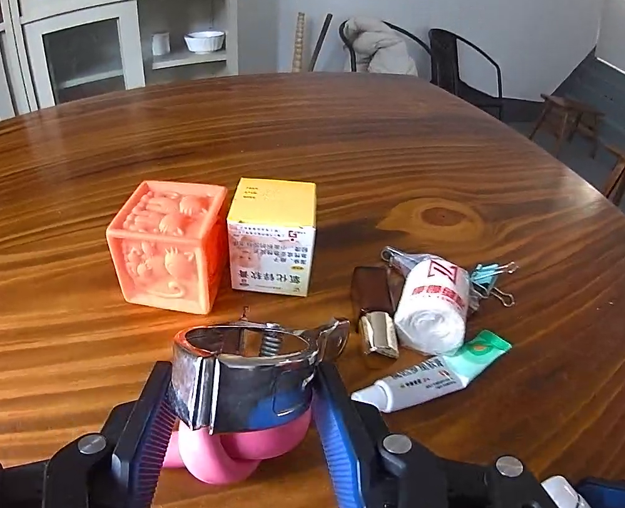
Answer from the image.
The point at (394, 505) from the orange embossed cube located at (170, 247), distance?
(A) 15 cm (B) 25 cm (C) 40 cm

(A) 15 cm

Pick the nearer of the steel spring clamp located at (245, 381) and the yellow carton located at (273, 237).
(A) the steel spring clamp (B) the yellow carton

(A) the steel spring clamp

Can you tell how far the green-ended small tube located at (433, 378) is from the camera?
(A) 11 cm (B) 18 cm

(B) 18 cm

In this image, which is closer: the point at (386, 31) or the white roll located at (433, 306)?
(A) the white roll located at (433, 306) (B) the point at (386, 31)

(A) the white roll located at (433, 306)

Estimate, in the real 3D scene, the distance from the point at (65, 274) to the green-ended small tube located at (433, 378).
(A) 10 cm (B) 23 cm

(B) 23 cm

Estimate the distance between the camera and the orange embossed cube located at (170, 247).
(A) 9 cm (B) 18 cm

(B) 18 cm

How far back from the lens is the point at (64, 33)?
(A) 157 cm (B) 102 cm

(B) 102 cm

